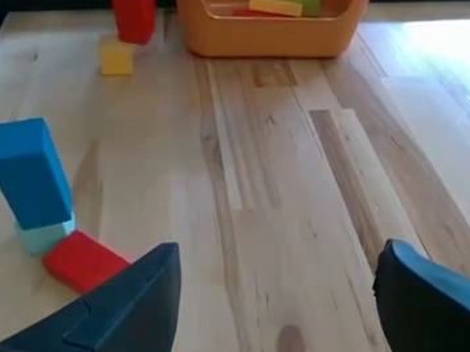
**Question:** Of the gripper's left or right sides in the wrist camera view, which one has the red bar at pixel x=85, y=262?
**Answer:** Left.

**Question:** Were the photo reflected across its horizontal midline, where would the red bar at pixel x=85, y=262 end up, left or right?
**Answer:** Left.

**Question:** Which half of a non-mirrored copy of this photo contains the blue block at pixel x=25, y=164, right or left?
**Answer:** Left.

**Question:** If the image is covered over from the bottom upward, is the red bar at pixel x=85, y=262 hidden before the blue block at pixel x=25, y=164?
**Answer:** Yes.

